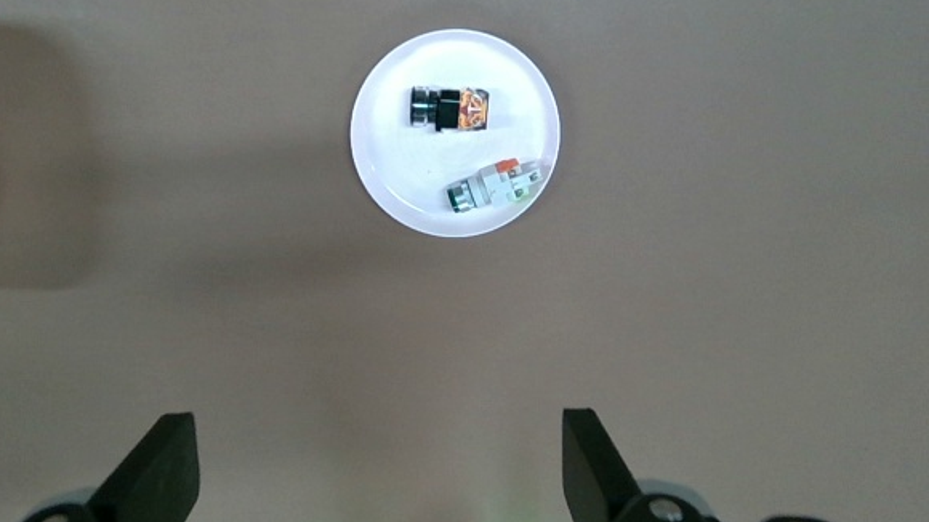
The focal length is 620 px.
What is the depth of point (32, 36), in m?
0.558
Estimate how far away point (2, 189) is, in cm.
59.4
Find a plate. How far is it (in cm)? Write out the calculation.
Location: (401, 154)
Endpoints: (351, 133), (559, 133)
Size in the image = 559 - 351 = 208 px
Physical size ≈ 18.6 cm
Distance from the camera = focal length · physical size / size in the image = 620 · 18.6 / 208 = 55.4 cm
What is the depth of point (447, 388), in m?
0.628
